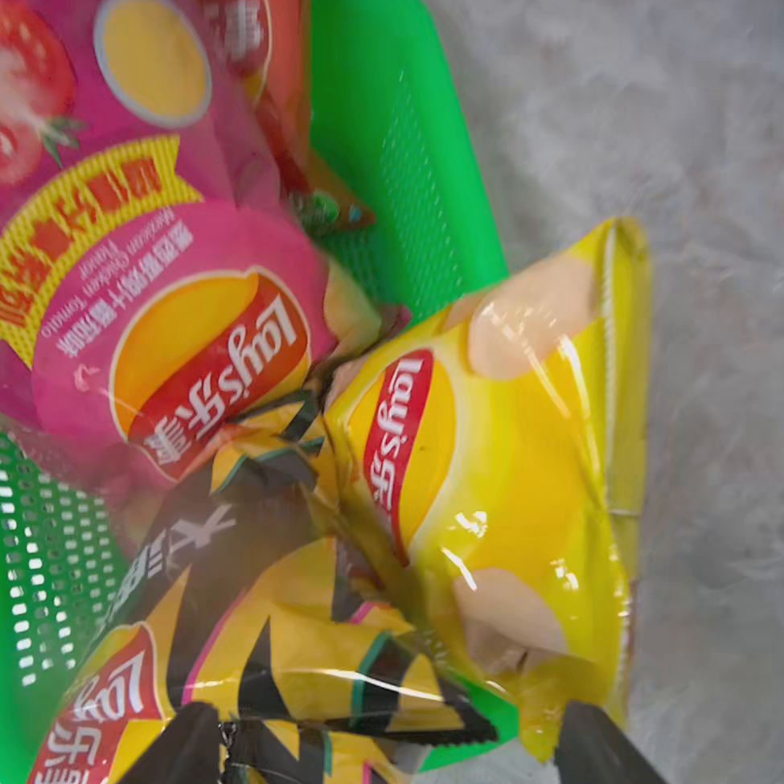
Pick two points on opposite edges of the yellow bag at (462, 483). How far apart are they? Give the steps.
True span ~ 9.7 cm
Edges: (342, 479), (643, 491)
Span in the image = sqrt((643 - 342)**2 + (491 - 479)**2) = 301 px
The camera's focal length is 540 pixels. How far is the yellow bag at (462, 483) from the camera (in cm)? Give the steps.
Depth = focal length * true span / span in the image = 540 * 9.7 / 301 = 17.4 cm
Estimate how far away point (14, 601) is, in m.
0.246
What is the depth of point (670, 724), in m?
0.307
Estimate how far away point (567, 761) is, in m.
0.094
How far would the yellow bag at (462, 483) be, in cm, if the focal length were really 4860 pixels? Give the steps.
Depth = focal length * true span / span in the image = 4860 * 9.7 / 301 = 156.6 cm
